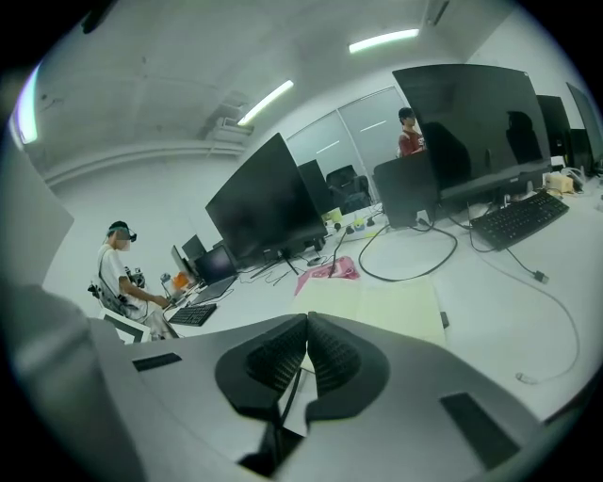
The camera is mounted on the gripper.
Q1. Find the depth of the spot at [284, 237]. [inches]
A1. 22.4 inches

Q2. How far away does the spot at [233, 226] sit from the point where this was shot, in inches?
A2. 27.1 inches

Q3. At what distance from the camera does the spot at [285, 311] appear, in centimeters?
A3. 36.0 centimeters

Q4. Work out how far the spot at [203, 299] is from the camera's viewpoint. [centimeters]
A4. 71.8 centimeters

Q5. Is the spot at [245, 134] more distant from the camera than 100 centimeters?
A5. Yes

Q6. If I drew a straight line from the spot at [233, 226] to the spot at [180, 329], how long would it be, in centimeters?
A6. 57.6 centimeters

